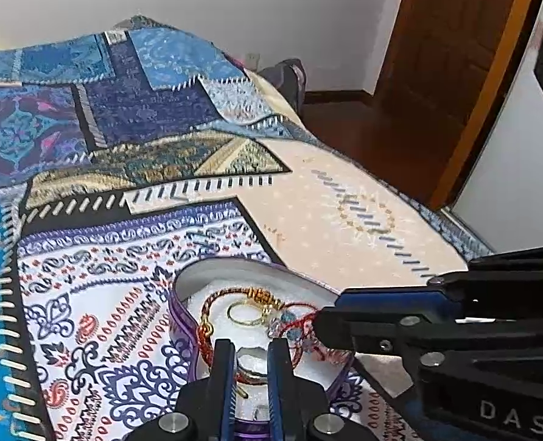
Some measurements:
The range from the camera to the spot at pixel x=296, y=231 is 11 in.
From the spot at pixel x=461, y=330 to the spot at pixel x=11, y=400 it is 8 in.
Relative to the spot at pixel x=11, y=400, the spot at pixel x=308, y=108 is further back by 73 in.
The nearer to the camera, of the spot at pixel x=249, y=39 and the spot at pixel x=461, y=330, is the spot at pixel x=461, y=330.
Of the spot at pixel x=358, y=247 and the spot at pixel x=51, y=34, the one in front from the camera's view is the spot at pixel x=358, y=247.
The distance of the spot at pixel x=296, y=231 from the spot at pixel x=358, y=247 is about 2 in.
